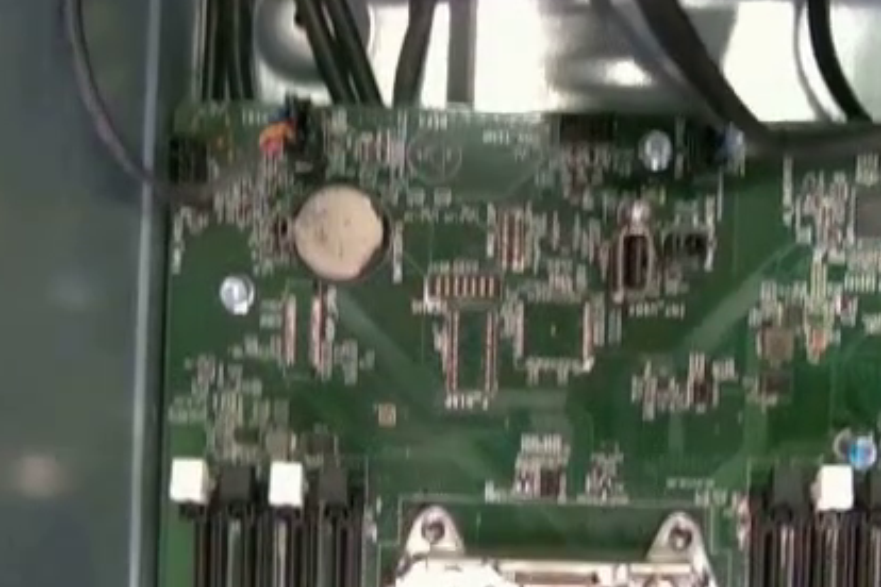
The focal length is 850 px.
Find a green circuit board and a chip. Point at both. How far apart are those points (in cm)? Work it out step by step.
Green circuit board: pixel (562, 334), depth ≈ 19.3 cm
Chip: pixel (879, 207), depth ≈ 19.4 cm
Difference in the image plane ≈ 7.9 cm
Depth difference = 19.4 − 19.3 = 0.1 cm
Straight-line distance = √(difference in the image plane² + depth difference²) = √(7.9² + 0.1²) = 7.9 cm
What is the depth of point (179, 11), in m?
0.198
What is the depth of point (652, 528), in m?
0.192
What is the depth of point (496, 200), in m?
0.193
